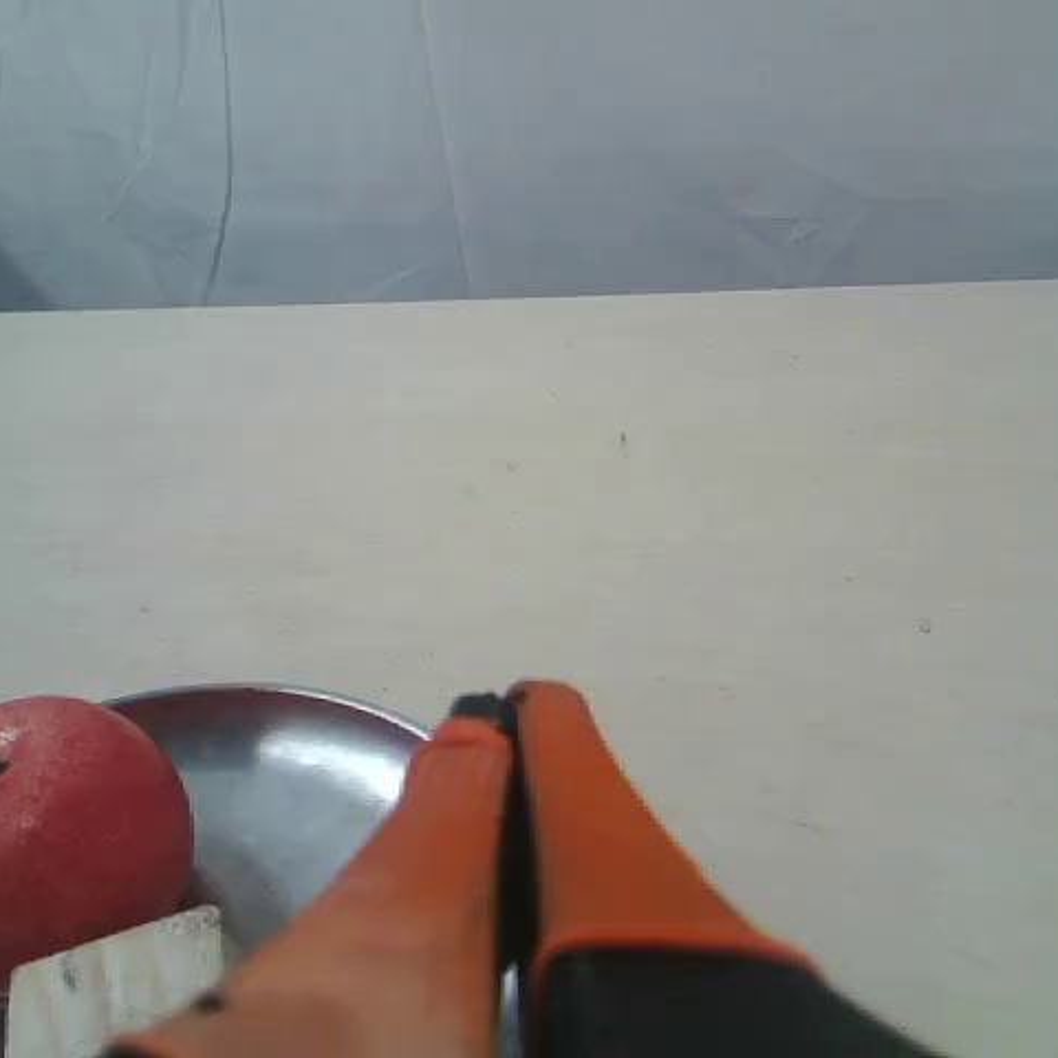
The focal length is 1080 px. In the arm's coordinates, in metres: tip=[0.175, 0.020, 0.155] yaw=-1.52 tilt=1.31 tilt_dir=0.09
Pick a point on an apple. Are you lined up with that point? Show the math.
Apple: at (29, 843)
Spot straight below the gripper: below the picture
Error right in the picture ≈ -0.130 m
Error up in the picture ≈ 0.082 m
Picture right, in the arm's axes = (cos(yaw), sin(yaw)) = (cos(-1.52), sin(-1.52)) = (0.051, -0.999)
Picture up, in the arm's axes = (-sin(yaw), cos(yaw)) = (0.999, 0.051)
Move = error right × picture right + error up × picture up = -0.130 × (0.051, -0.999) + 0.082 × (0.999, 0.051) = (0.075, 0.134) m
New position = tip + move = (0.175, 0.020) + (0.075, 0.134) = (0.250, 0.154) m
Length of the move = √(0.075² + 0.134²) = 0.154 m
Lined up (within 0.02 m)? 0.154 ≥ 0.02, so no
